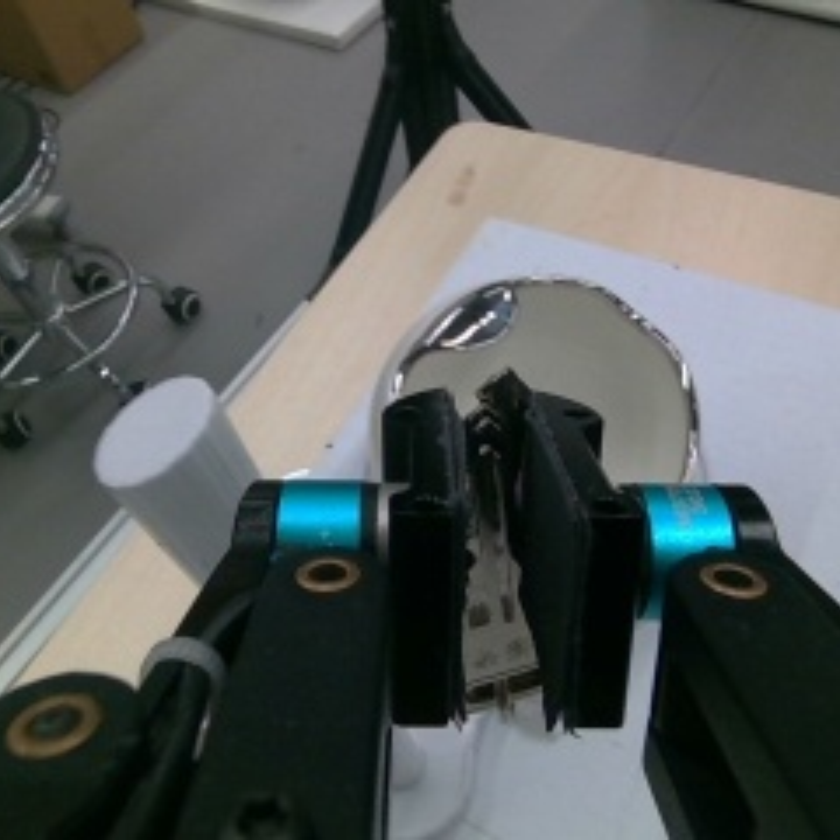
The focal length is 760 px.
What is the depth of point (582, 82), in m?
1.66
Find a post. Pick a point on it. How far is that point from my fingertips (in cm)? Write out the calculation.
Where the fingertips would meet: at (478, 470), depth ~ 11.4 cm
Post: at (173, 449), depth ~ 10.3 cm
Ahead = object depth - fingertip depth = 10.3 - 11.4 = -1.1 cm
Right of the fingertips ~ -4.2 cm
Down from the fingertips ~ -0.3 cm
Straight-line distance = sqrt(ahead**2 + right**2 + down**2) = sqrt((-1.1)**2 + (-4.2)**2 + (-0.3)**2) = 4.4 cm
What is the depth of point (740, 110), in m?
1.54
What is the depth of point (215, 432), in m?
0.11
